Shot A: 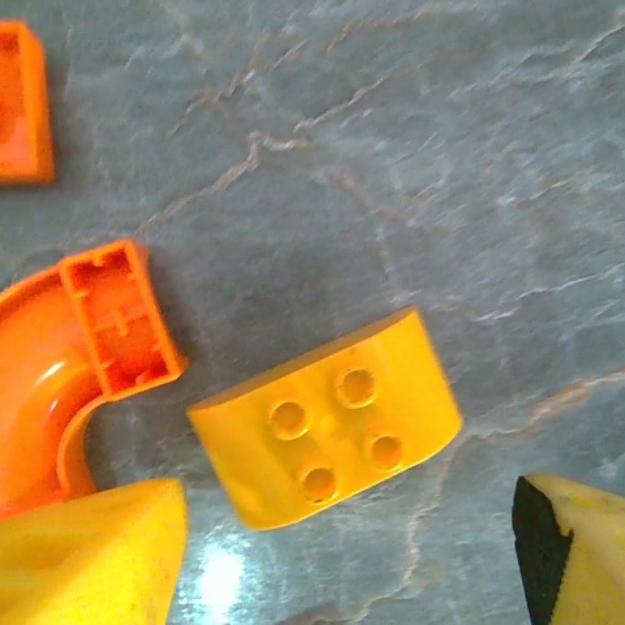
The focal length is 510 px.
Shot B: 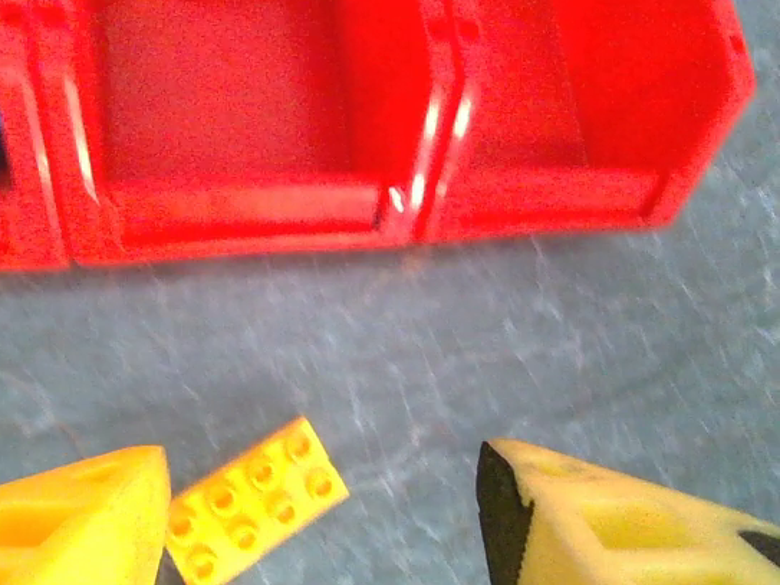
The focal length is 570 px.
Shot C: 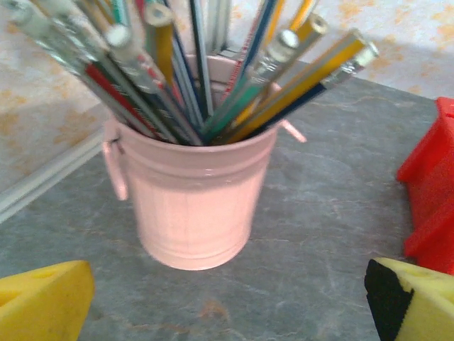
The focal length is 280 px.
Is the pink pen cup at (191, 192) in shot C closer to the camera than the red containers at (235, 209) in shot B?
Yes.
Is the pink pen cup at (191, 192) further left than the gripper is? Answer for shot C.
Yes.
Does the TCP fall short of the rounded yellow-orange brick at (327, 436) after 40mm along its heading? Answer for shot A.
No.
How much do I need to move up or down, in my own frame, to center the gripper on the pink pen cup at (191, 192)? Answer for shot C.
2mm up.
